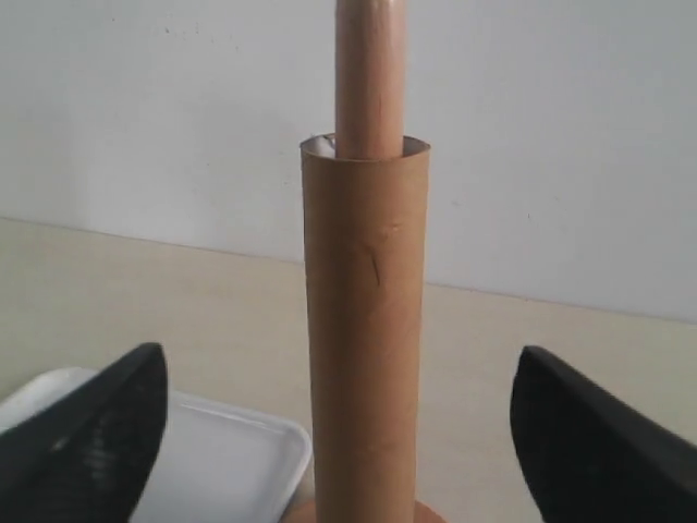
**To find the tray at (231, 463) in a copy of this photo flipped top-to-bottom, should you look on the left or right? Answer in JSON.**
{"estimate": "left"}

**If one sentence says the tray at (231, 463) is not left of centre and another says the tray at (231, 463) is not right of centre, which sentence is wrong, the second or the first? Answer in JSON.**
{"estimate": "the first"}

